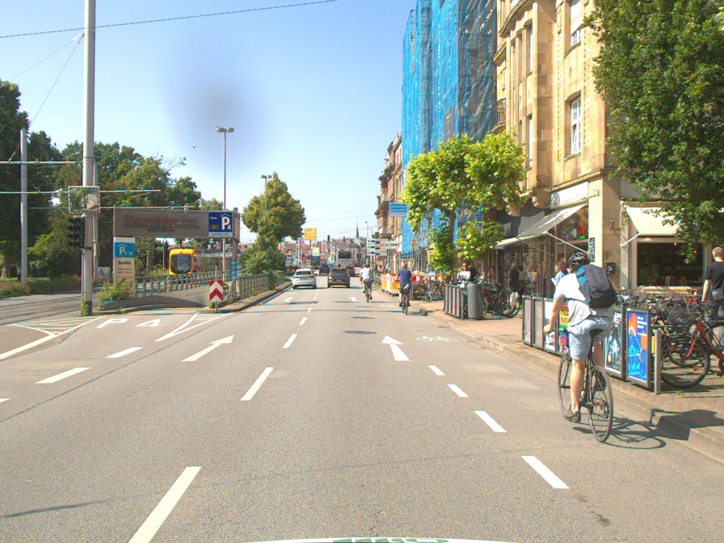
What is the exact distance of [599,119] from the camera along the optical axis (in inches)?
910

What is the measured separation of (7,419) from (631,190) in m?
19.7

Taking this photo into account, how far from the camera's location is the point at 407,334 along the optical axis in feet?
58.5

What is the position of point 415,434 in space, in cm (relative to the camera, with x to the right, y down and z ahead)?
(51, 149, 702)

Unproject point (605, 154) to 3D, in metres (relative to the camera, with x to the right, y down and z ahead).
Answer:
(7.59, -3.46, 22.86)

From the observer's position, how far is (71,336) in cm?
1817

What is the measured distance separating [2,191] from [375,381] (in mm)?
45251

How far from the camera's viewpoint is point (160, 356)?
44.7 ft

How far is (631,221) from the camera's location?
22876mm

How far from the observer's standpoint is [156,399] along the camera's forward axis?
903 cm

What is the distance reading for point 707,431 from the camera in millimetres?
7011

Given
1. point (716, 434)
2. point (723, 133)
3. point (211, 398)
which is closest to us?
point (716, 434)

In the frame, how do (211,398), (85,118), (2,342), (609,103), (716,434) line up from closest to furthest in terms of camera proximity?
(716,434), (211,398), (2,342), (609,103), (85,118)

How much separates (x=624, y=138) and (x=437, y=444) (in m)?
15.3

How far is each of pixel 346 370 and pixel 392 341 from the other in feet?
15.7

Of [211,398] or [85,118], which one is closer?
[211,398]

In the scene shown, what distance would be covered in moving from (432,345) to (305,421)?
8.45m

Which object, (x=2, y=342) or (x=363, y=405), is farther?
(x=2, y=342)

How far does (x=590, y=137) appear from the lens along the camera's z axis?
2422 cm

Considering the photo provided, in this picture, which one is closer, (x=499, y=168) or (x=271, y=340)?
(x=271, y=340)

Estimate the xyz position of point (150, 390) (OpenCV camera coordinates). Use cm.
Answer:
(-288, 154, 990)

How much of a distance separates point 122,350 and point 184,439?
28.5 feet

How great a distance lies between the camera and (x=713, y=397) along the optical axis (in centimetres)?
871
